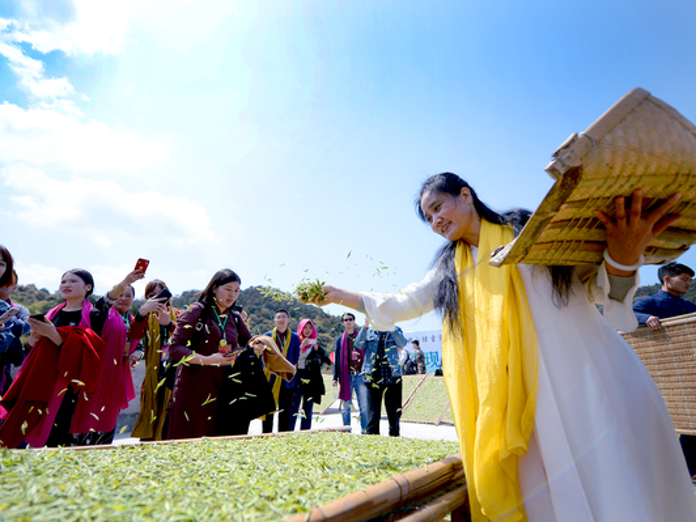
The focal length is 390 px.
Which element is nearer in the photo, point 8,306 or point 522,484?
point 522,484

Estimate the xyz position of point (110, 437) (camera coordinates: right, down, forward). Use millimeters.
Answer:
(-2417, 1798, 3832)

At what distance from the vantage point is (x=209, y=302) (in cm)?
374

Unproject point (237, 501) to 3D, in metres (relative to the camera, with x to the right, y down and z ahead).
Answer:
(-0.34, 0.75, 1.18)

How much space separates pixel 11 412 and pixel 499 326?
12.7 ft

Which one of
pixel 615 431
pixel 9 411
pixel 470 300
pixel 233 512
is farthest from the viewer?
pixel 9 411

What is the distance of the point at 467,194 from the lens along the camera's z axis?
7.49 feet

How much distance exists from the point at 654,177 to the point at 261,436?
8.74 ft

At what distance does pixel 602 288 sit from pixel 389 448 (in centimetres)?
146

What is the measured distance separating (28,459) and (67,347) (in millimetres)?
2272

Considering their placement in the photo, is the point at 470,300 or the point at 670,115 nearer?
the point at 670,115

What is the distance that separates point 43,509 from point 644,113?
7.16 feet

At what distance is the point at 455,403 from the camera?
1898 mm

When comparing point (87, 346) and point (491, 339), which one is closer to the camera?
point (491, 339)

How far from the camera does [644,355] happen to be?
12.6 ft

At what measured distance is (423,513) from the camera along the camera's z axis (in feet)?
4.60

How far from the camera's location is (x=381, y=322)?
86.0 inches

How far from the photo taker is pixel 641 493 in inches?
61.4

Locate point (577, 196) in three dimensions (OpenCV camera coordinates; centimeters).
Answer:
(83, -23, 144)

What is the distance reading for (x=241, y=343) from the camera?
3995 millimetres

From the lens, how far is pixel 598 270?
72.8 inches

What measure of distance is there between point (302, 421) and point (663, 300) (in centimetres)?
531

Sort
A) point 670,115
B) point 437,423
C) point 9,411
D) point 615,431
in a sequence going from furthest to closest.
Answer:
point 437,423, point 9,411, point 615,431, point 670,115
